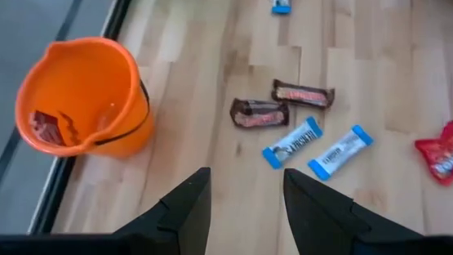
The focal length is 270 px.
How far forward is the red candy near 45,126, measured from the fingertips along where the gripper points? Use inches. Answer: Roughly 9.7 inches
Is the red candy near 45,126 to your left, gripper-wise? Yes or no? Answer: Yes
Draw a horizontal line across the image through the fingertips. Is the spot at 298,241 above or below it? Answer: Below
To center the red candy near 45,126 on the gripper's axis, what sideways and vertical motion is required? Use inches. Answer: 10.2 inches to the left, then 2.3 inches down
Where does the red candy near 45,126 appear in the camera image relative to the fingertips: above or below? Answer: Above
